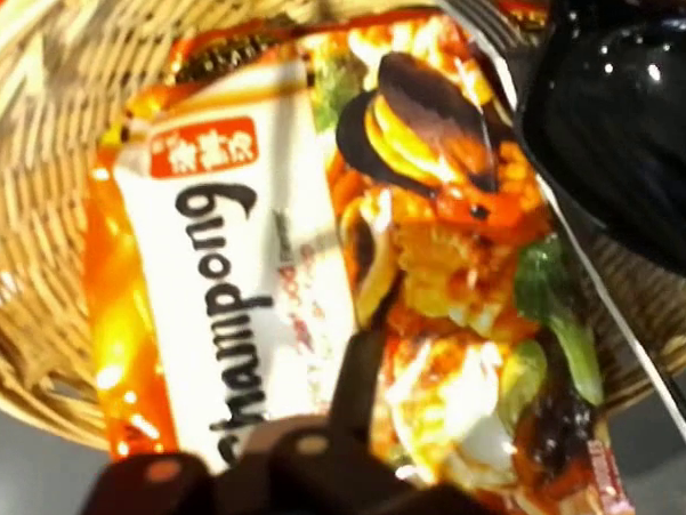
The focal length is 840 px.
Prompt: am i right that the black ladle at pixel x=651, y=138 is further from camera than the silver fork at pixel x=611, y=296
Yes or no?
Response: no

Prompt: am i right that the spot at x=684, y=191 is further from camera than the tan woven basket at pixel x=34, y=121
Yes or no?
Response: no

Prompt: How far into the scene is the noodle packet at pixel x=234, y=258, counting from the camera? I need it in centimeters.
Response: ~23 centimeters

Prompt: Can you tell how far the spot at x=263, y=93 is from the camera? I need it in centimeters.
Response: ~22 centimeters

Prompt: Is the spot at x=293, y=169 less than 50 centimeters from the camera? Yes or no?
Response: yes

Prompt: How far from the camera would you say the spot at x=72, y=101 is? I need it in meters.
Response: ~0.23 meters

